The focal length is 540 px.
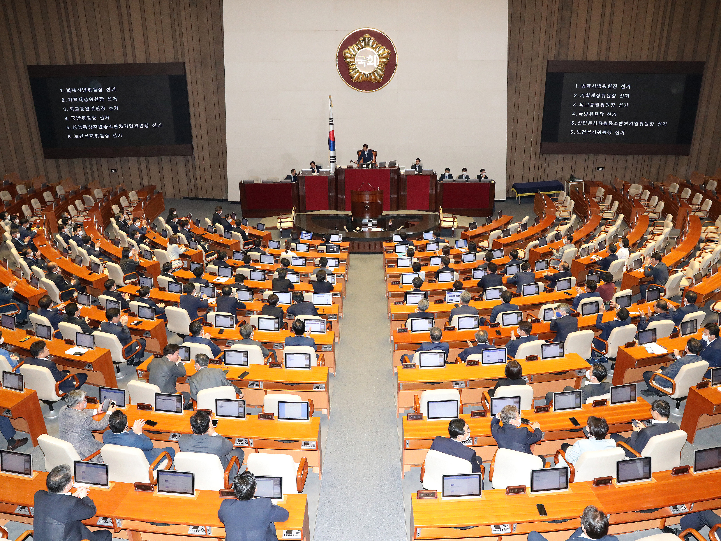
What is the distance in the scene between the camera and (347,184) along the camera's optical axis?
18026 mm

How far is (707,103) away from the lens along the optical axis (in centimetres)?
1952

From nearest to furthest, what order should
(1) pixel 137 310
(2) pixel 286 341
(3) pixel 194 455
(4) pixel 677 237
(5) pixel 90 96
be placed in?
(3) pixel 194 455 → (2) pixel 286 341 → (1) pixel 137 310 → (4) pixel 677 237 → (5) pixel 90 96

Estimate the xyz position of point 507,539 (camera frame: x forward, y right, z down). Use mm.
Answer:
(5167, 1421, 2591)

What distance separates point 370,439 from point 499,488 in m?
2.31

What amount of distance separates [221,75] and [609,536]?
19.3 meters

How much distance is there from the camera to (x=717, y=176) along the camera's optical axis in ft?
64.2

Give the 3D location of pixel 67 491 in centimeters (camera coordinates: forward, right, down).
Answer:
(511, -274, 207)

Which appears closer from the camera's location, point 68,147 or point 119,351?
point 119,351

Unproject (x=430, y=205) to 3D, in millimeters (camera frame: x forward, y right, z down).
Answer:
(18160, 2378, -2208)

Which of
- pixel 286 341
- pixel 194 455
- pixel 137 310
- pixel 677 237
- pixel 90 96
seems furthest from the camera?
pixel 90 96

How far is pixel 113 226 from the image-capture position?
15831mm

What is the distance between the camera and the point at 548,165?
20.6 metres

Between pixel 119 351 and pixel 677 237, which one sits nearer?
pixel 119 351

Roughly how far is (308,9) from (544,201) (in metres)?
10.5

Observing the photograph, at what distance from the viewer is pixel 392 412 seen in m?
7.89

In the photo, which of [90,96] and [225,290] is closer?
[225,290]

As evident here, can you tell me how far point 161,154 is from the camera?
67.2 ft

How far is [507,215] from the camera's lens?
16280 millimetres

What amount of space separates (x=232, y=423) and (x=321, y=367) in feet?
5.59

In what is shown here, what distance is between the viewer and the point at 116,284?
11927 millimetres

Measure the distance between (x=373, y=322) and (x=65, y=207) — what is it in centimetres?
1216

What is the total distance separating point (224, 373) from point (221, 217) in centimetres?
947
